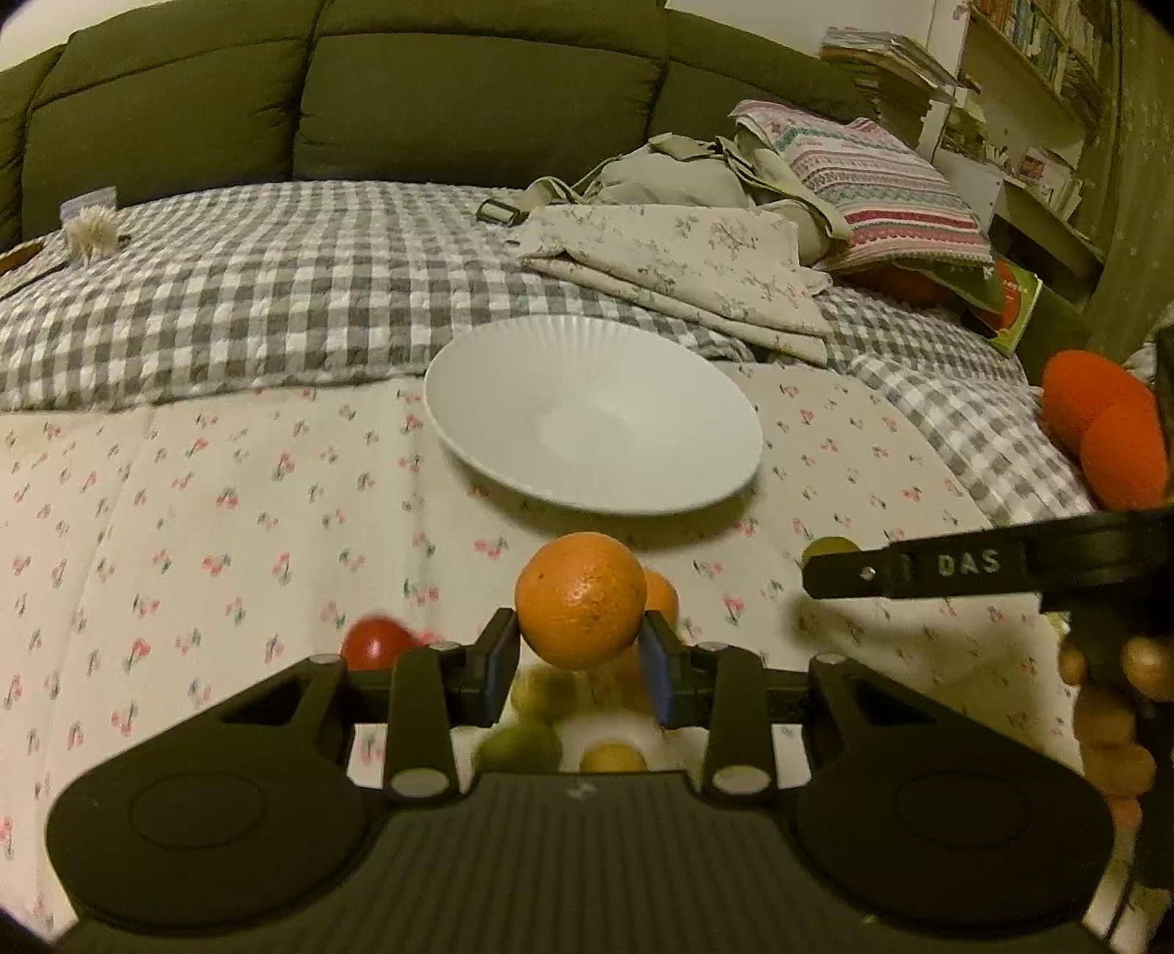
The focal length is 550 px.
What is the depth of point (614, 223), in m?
0.558
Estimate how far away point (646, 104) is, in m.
0.736
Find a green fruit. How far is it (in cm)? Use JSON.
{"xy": [527, 746], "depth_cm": 18.4}
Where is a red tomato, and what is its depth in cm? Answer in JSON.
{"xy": [373, 643], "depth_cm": 19.2}
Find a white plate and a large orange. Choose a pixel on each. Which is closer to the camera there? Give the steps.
White plate: pixel (596, 415), depth ≈ 37.9 cm
Large orange: pixel (580, 591), depth ≈ 14.4 cm
Depths: 14.4 < 37.9
Closer to the camera: large orange
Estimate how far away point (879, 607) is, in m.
0.289
